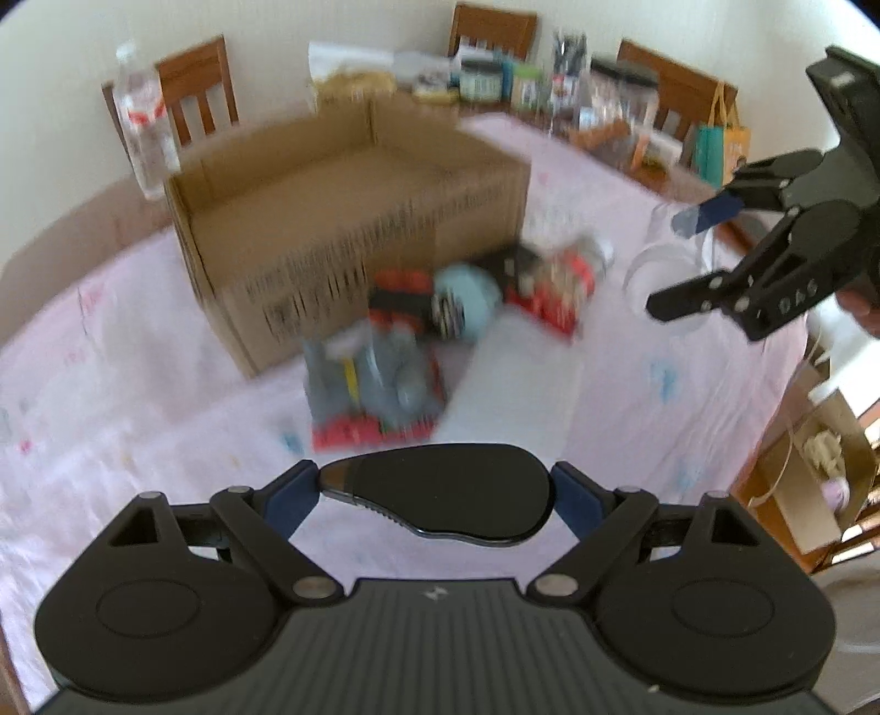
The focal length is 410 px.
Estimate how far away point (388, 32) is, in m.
1.115
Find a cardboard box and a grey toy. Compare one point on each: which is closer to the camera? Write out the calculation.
Cardboard box: at (289, 216), depth ≈ 33.7 cm
Grey toy: at (386, 380), depth ≈ 19.7 cm
Compare the depths: 19.7 < 33.7
Closer: grey toy
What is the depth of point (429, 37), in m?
1.223
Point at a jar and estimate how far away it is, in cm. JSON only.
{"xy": [481, 75], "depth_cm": 52.8}
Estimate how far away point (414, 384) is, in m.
0.200
